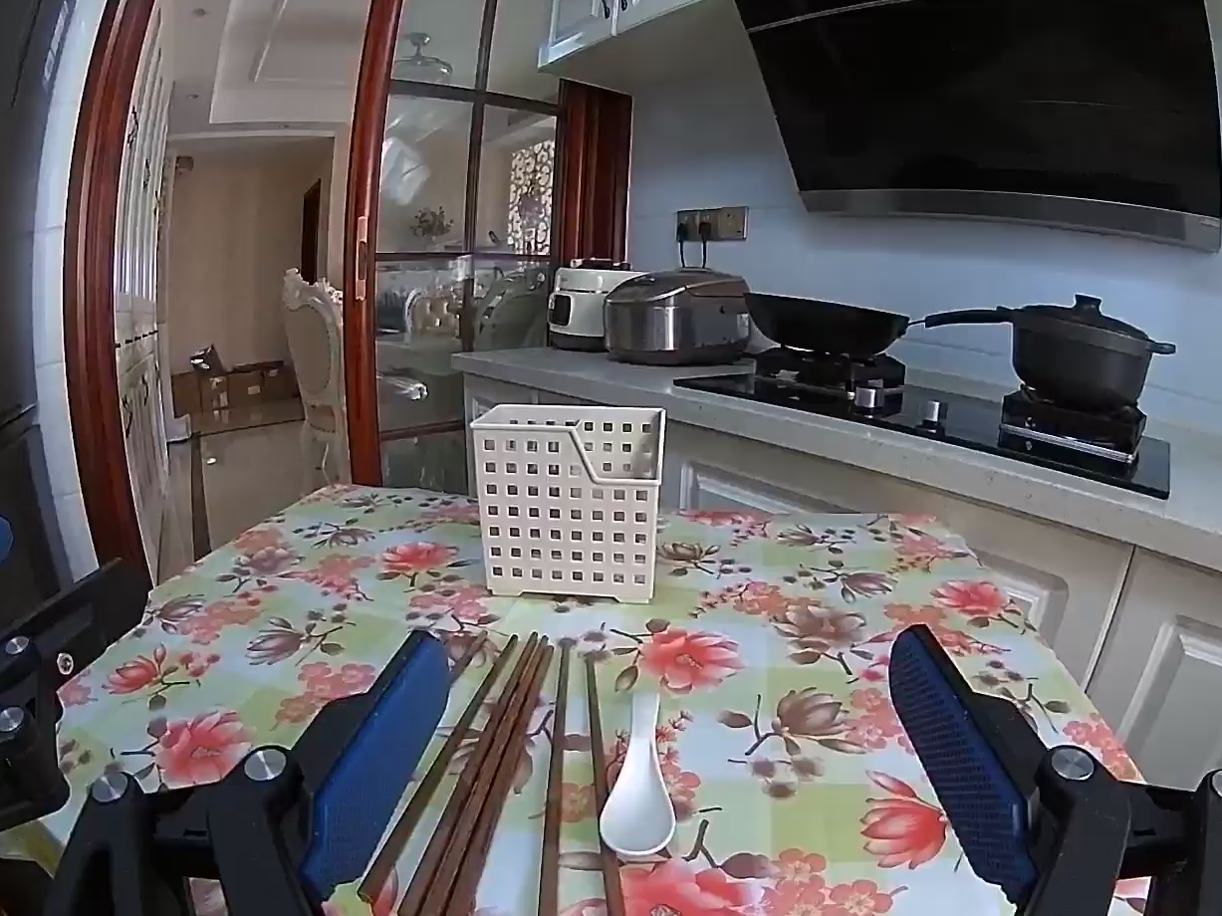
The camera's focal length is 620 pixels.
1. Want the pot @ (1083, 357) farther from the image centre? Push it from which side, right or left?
left
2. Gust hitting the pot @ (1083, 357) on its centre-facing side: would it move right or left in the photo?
right
